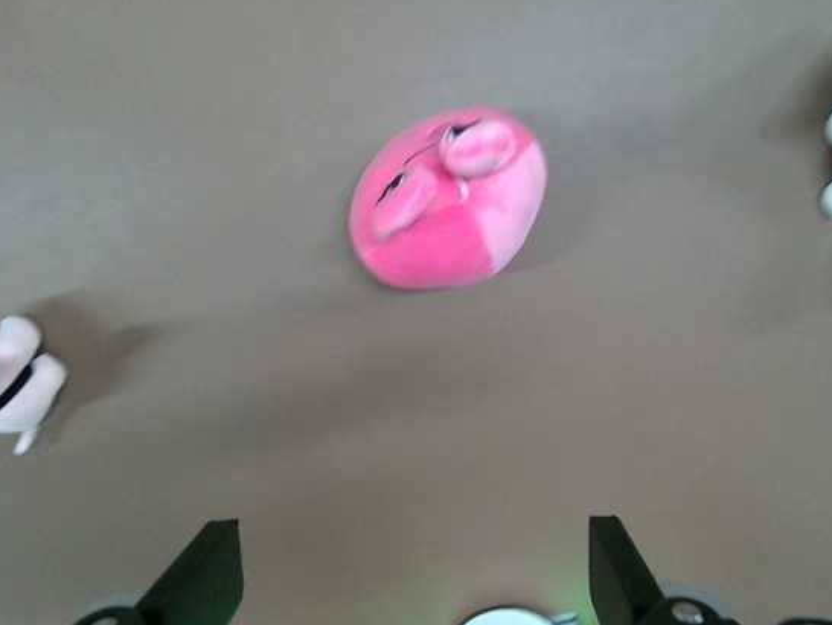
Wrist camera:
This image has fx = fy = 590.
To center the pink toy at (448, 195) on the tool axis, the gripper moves 9 millimetres to the right and 115 millimetres up.
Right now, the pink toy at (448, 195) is 330 millimetres from the gripper tips.
